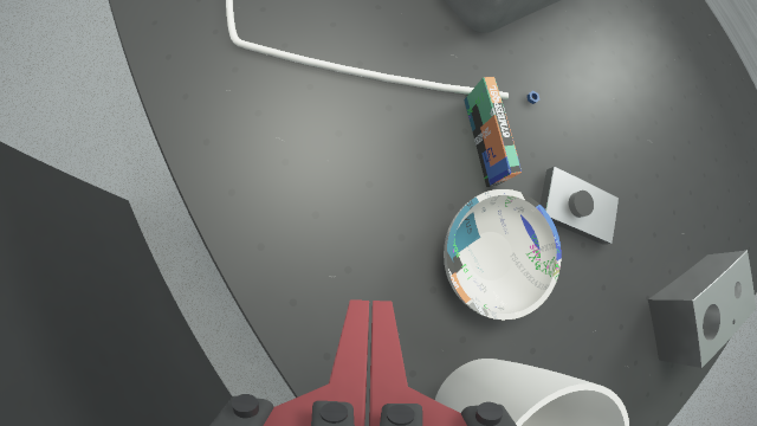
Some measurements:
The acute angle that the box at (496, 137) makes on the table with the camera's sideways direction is 79 degrees.
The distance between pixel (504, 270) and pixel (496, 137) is 0.098m.
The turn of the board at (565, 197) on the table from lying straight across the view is 18 degrees.
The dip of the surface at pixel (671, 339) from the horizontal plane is 90 degrees.
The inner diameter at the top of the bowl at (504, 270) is 0.081m.
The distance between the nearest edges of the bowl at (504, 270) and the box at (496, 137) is 0.008m.
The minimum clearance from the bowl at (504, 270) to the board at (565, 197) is 0.012m.
